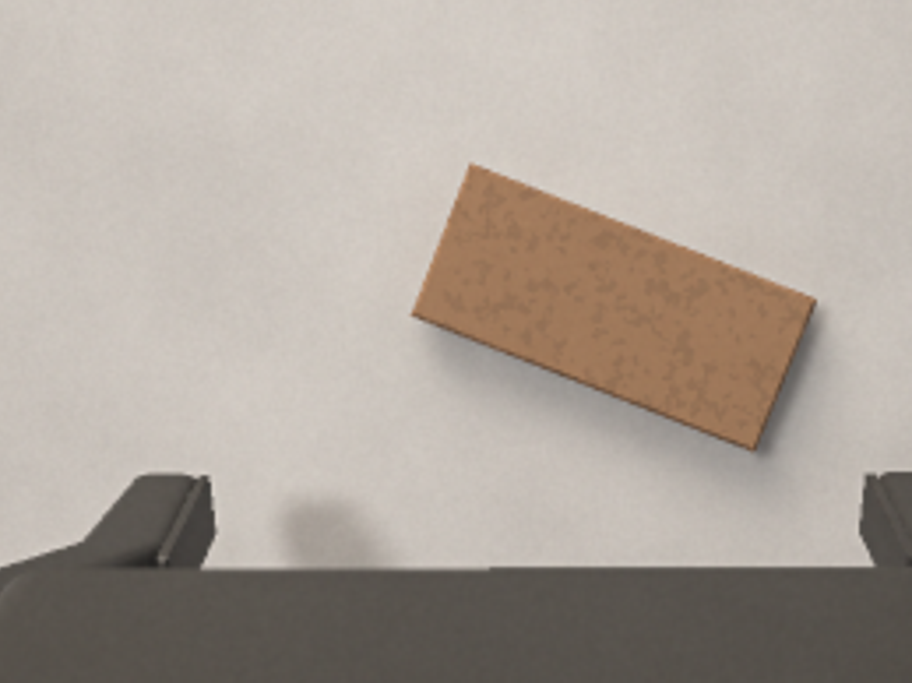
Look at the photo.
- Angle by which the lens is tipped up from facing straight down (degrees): 7
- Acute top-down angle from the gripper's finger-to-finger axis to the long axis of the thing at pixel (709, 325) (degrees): 22
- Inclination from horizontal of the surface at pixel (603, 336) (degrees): 0
